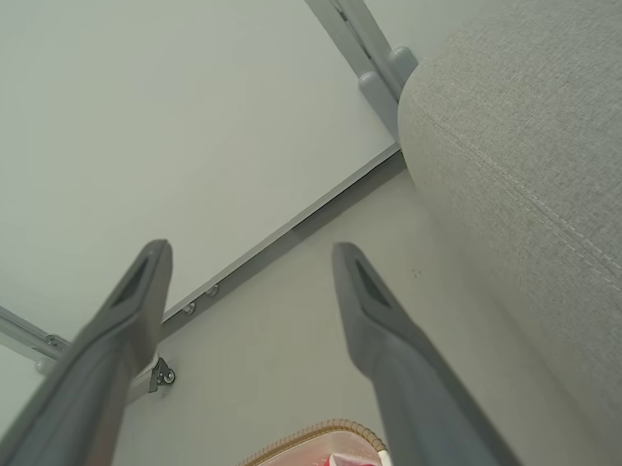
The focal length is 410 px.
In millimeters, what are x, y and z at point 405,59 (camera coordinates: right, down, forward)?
(165, -307, 744)

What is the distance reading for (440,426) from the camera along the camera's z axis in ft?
0.223

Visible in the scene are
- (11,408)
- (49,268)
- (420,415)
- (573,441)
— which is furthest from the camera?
(49,268)

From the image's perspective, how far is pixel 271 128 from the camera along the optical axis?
0.774 m

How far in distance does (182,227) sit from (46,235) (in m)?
0.295

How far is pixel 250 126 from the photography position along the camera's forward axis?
762 mm

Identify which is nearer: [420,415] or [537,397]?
[420,415]

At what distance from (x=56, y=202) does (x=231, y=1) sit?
0.518 metres

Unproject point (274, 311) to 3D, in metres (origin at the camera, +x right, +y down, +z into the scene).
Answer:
(-0.079, 0.168, 0.868)

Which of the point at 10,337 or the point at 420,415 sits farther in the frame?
the point at 10,337

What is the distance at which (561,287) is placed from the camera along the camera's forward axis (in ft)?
0.855

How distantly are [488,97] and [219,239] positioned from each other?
0.659 meters

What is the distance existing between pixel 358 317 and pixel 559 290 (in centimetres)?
21.7

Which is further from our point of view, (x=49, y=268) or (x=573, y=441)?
(x=49, y=268)

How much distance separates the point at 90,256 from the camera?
2.755 feet

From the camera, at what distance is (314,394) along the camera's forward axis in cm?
68.8

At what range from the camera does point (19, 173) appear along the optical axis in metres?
0.700

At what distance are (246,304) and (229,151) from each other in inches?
14.37

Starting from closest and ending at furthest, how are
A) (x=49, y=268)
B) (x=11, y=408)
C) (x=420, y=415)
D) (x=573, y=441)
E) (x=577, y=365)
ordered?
(x=420, y=415), (x=577, y=365), (x=573, y=441), (x=11, y=408), (x=49, y=268)

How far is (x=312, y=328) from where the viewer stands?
2.551 ft

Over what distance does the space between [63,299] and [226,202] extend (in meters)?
0.472

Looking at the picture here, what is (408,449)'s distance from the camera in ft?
0.230

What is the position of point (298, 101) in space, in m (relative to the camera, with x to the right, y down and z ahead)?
(-0.024, -0.246, 0.758)
